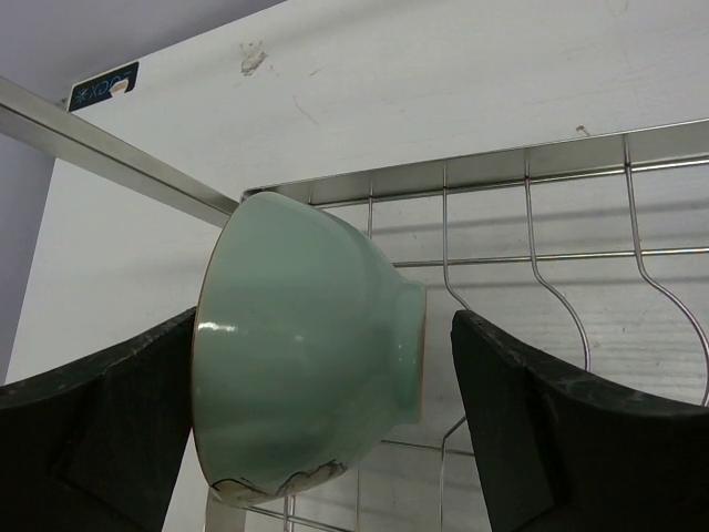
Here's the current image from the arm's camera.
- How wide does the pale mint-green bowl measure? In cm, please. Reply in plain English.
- Around 7.0cm across.
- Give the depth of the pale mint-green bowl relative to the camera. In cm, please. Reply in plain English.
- Estimated at 12.1cm.
